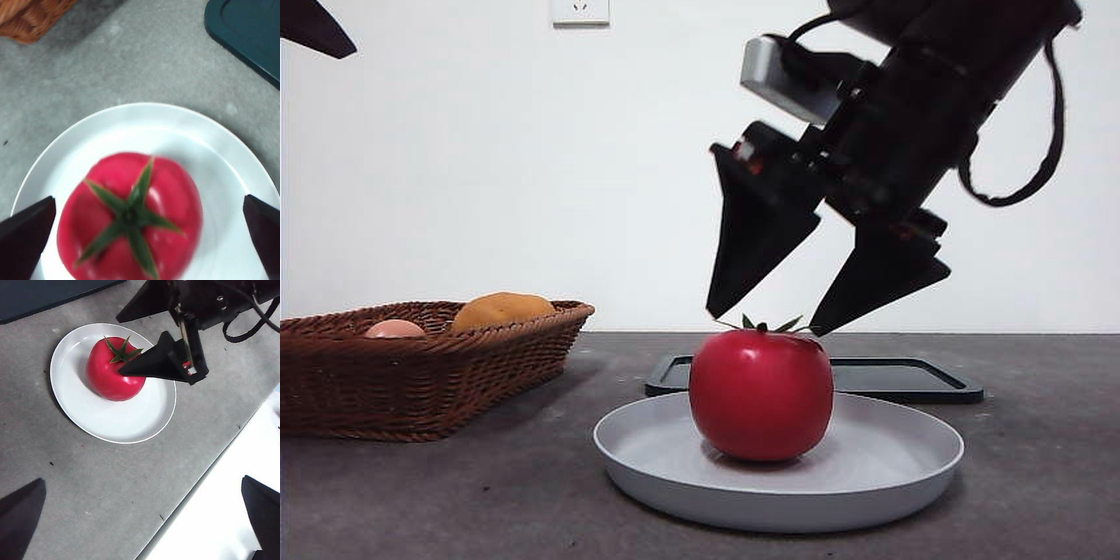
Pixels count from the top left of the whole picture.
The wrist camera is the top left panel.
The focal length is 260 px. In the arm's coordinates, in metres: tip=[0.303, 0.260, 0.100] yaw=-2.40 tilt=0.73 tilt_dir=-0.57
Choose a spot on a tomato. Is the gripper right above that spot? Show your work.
Tomato: at (131, 221)
Spot straight below the gripper: (156, 205)
Gap right in the picture ≈ -0.012 m
Gap up in the picture ≈ -0.008 m
Picture right, in the arm's axes = (cos(yaw), sin(yaw)) = (cos(-2.40), sin(-2.40)) = (-0.737, -0.675)
Picture up, in the arm's axes = (-sin(yaw), cos(yaw)) = (0.675, -0.737)
Move = gap right * picture right + gap up * picture up = -0.012 * (-0.737, -0.675) + (-0.008) * (0.675, -0.737) = (0.003, 0.014) m
Target = tip + move = (0.303, 0.260) + (0.003, 0.014) = (0.306, 0.274) m
Length of the move = sqrt(0.003^2 + 0.014^2) = 0.014 m
Lined up (within 0.02 m)? 0.014 < 0.02, so yes
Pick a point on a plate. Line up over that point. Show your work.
Plate: at (210, 152)
Spot straight below the gripper: (156, 205)
Gap right in the picture ≈ 0.028 m
Gap up in the picture ≈ 0.041 m
Picture right, in the arm's axes = (cos(yaw), sin(yaw)) = (cos(-2.40), sin(-2.40)) = (-0.737, -0.675)
Picture up, in the arm's axes = (-sin(yaw), cos(yaw)) = (0.675, -0.737)
Move = gap right * picture right + gap up * picture up = 0.028 * (-0.737, -0.675) + 0.041 * (0.675, -0.737) = (0.007, -0.049) m
Target = tip + move = (0.303, 0.260) + (0.007, -0.049) = (0.310, 0.211) m
Length of the move = sqrt(0.007^2 + (-0.049)^2) = 0.049 m
Lined up before moving (within 0.02 m)? 0.049 >= 0.02, so no
